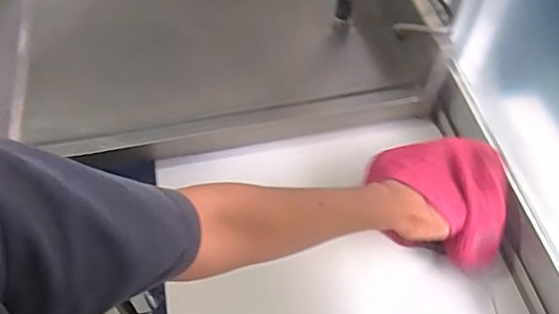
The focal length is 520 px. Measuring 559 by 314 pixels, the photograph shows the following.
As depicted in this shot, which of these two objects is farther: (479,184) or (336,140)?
(336,140)

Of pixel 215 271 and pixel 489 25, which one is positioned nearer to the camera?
pixel 215 271

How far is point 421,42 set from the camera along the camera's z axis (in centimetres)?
76.7

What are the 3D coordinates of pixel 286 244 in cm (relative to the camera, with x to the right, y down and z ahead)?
(0.7, 7.9, 47.2)

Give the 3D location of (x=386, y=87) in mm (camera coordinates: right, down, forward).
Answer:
(157, -101, 764)

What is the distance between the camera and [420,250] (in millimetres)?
651

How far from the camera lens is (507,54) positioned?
4.337 feet

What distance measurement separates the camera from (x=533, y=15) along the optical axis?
1260mm

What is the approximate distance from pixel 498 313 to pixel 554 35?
891 millimetres

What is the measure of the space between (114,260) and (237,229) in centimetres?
14.3

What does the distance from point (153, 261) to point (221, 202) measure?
10.6 centimetres

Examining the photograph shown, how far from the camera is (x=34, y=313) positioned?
268 mm

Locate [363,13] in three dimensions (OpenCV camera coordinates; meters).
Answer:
(0.138, -0.237, 0.864)

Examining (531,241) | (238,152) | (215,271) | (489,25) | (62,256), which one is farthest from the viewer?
(489,25)

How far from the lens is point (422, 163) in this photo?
2.050ft

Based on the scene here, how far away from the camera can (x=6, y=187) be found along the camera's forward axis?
0.782 feet

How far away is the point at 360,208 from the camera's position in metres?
0.525

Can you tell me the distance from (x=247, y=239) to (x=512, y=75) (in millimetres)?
1155

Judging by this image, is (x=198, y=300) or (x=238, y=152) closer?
(x=198, y=300)

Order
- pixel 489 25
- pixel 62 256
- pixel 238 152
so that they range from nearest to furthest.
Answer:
pixel 62 256
pixel 238 152
pixel 489 25

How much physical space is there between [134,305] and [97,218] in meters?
1.035

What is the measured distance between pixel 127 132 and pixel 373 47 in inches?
16.09

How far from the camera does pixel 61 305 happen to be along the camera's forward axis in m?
0.279
